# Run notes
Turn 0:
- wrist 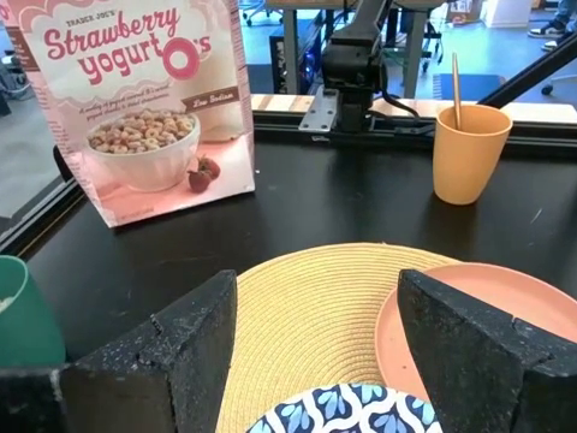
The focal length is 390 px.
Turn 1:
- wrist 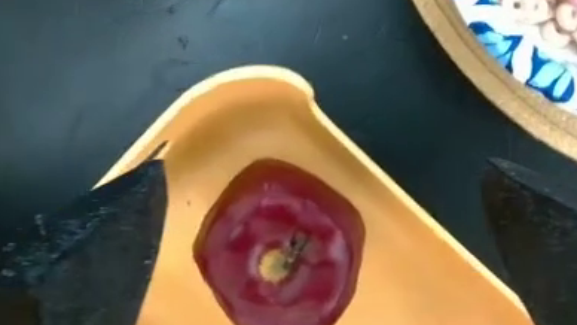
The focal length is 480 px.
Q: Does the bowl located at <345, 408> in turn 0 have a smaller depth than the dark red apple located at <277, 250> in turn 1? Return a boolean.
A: False
